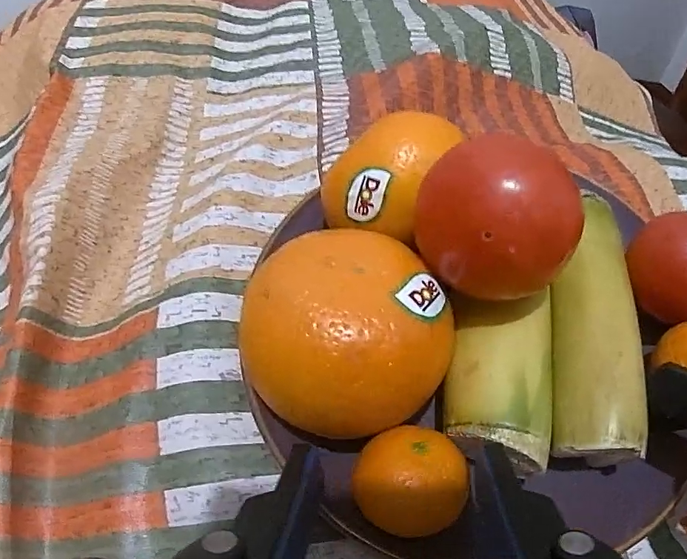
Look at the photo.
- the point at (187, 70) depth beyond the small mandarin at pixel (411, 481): 17.4 cm
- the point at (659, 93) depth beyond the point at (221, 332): 147.2 cm
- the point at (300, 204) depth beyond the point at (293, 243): 5.9 cm
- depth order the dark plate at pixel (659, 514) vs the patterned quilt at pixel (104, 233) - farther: the patterned quilt
